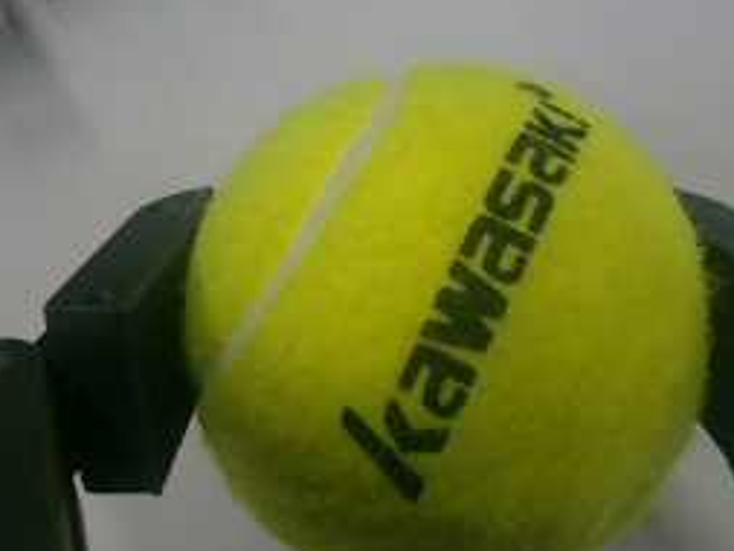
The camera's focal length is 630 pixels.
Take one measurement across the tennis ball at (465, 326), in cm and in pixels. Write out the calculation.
True span ≈ 6.2 cm
Endpoints: (187, 326), (706, 326)
Span in pixels = 706 − 187 = 519 px
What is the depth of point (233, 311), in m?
0.07
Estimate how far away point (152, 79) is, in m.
0.23
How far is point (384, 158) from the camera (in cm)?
7.0
